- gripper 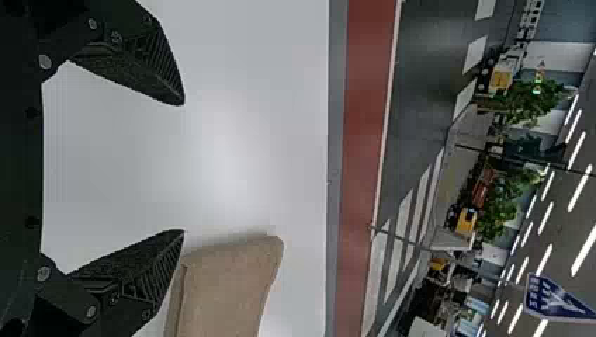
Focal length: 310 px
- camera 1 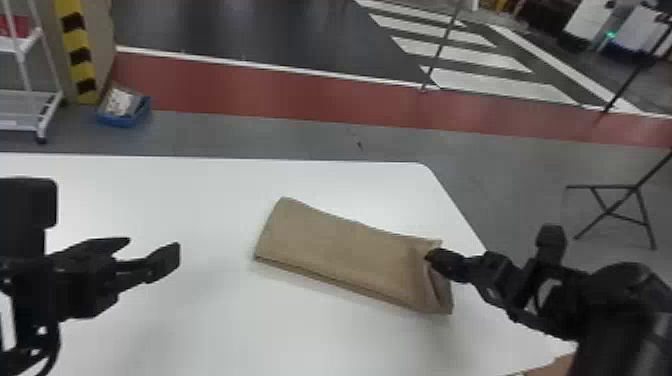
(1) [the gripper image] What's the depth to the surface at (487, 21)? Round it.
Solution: 6.2 m.
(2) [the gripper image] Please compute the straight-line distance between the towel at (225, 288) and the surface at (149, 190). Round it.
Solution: 0.2 m.
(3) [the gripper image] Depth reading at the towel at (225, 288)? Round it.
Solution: 0.4 m.
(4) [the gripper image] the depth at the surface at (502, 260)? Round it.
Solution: 10.1 m.
